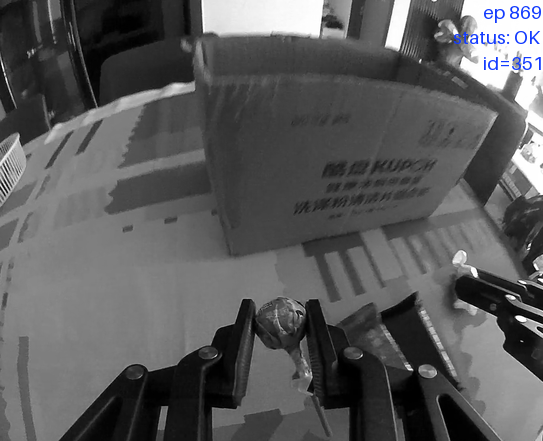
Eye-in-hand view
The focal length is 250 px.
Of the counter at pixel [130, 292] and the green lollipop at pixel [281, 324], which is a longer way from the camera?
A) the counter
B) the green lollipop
A)
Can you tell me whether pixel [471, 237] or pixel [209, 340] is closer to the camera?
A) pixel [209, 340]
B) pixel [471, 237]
A)
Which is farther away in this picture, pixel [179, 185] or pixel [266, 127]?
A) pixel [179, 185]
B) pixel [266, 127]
A)
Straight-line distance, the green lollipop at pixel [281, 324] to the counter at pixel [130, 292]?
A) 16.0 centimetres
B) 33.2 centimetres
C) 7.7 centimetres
A)
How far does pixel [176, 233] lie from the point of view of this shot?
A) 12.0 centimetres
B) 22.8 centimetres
B)
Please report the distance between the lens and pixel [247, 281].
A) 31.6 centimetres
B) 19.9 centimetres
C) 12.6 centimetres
B)
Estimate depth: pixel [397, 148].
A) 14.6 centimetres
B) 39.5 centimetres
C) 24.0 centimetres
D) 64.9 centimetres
A)
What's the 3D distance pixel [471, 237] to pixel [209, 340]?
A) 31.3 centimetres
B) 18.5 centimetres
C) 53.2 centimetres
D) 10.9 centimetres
A)
